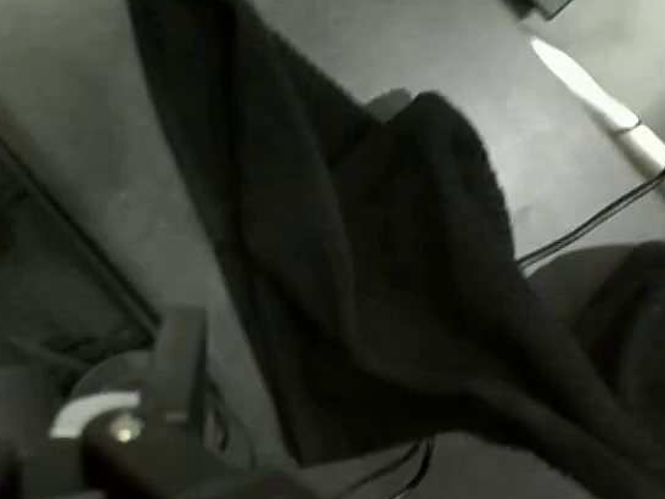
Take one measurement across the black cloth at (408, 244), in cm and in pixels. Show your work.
Real size ≈ 17.0 cm
Edges: (250, 344), (498, 188)
Apparent size = √((498 - 250)² + (344 - 188)²) = 293 px
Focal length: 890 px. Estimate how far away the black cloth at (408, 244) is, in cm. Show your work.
Depth = focal length × real size / apparent size = 890 × 17.0 / 293 = 51.6 cm
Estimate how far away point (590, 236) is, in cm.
55.2
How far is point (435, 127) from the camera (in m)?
0.471
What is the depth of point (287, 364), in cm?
52.8
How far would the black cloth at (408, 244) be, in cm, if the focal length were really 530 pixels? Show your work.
Depth = focal length × real size / apparent size = 530 × 17.0 / 293 = 30.8 cm
